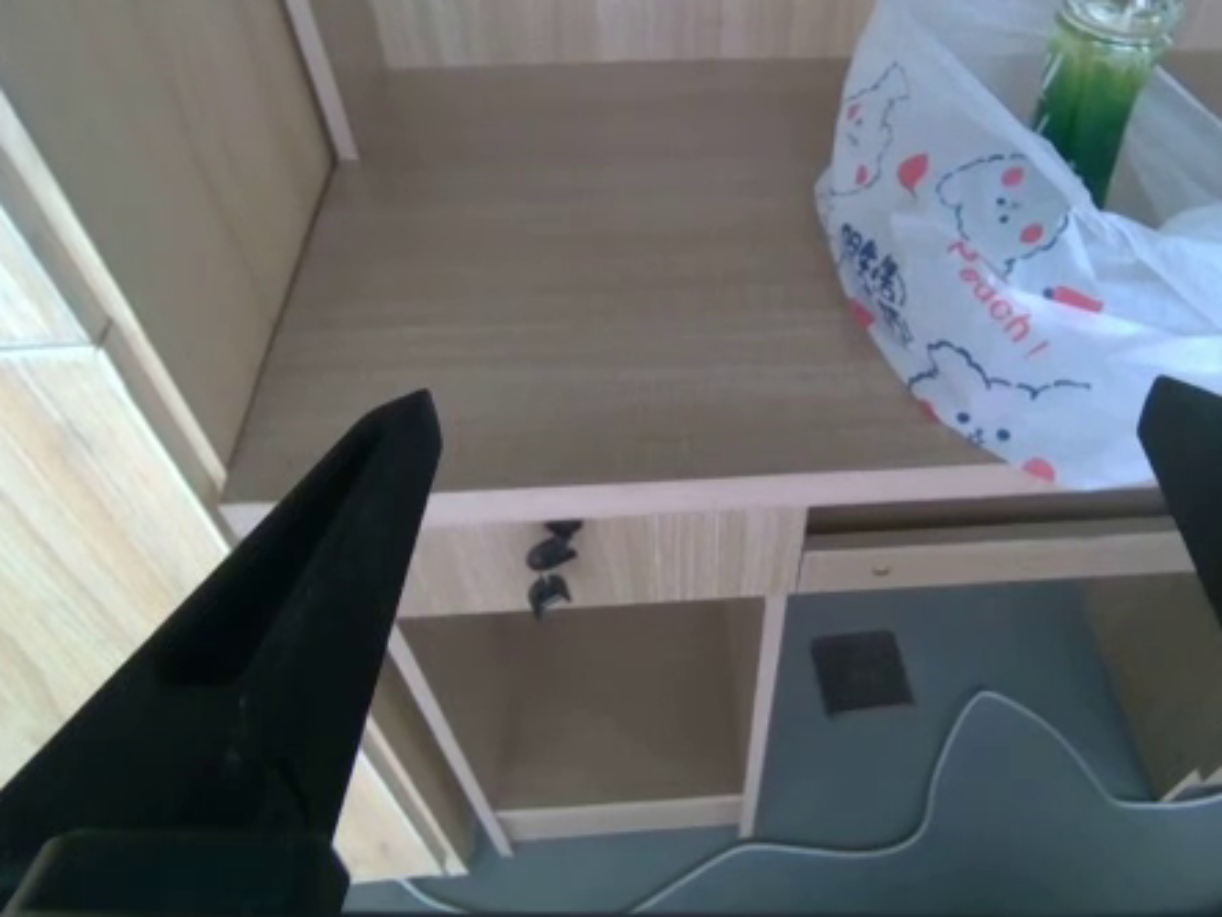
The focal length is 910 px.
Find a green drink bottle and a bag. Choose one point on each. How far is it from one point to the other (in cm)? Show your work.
Green drink bottle: at (1121, 12), depth ≈ 48.3 cm
Bag: at (1036, 298), depth ≈ 42.8 cm
Difference across the image ≈ 17.8 cm
Depth difference = 48.3 − 42.8 = 5.5 cm
Distance = √(difference across the image² + depth difference²) = √(17.8² + 5.5²) = 18.6 cm
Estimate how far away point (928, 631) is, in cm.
118.6
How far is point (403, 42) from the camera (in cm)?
72.1
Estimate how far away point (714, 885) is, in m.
1.014
